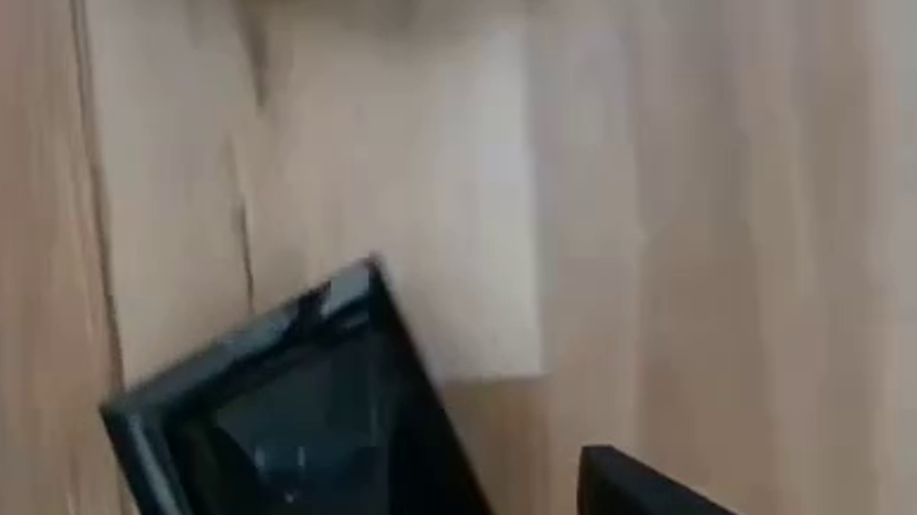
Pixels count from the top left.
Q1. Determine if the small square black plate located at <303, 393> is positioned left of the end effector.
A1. yes

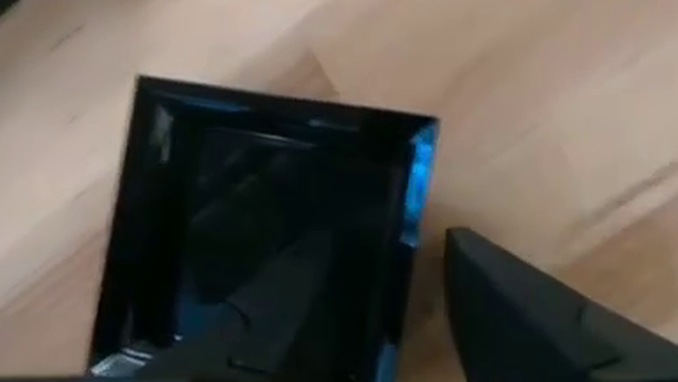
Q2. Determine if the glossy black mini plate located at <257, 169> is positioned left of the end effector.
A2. yes

